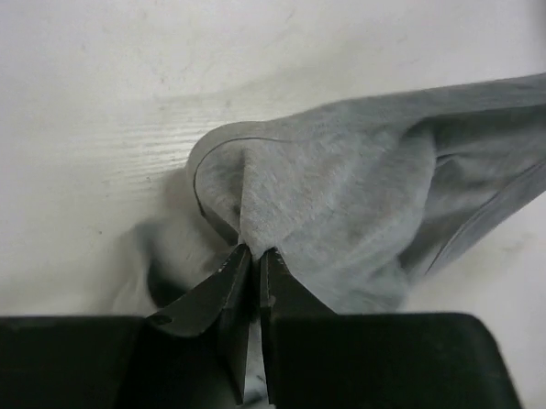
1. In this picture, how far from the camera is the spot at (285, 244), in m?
0.163 meters
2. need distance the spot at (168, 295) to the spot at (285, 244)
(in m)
0.082 meters
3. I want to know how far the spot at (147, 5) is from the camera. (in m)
0.212 meters
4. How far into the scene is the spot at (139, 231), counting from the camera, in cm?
20.4 centimeters
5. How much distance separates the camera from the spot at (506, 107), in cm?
18.9 centimeters
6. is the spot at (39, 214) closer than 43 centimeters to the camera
yes
